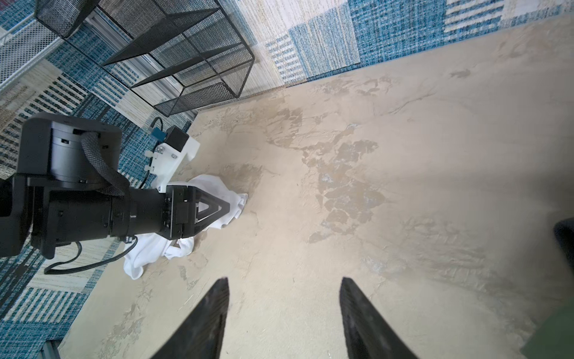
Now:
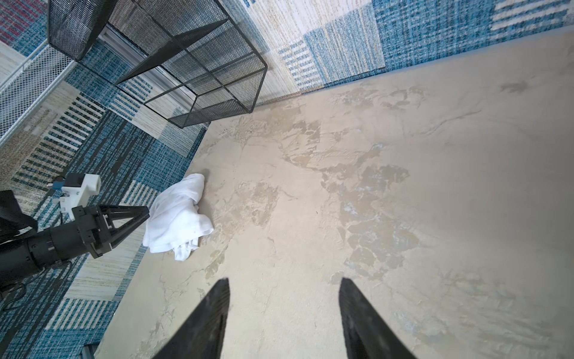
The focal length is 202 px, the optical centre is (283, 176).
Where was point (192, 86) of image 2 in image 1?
[179, 77]
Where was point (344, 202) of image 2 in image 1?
[322, 173]
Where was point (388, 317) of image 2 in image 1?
[358, 263]
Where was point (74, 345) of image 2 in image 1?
[35, 339]
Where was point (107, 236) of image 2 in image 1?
moved
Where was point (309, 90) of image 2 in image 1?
[293, 84]
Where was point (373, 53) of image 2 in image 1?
[350, 50]
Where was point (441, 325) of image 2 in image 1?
[401, 262]
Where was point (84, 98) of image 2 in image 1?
[66, 79]
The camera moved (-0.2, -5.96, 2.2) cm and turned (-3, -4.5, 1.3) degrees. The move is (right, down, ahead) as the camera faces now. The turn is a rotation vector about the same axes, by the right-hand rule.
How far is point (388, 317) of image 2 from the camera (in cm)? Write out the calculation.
Same point in image 1: (358, 263)
Lens distortion: small, but non-square pixels can throw off triangulation
Depth by eye ≈ 21.9 cm
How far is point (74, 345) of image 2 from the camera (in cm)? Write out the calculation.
Same point in image 1: (35, 339)
Lens distortion: small, but non-square pixels can throw off triangulation
Depth by eye ≈ 54.3 cm
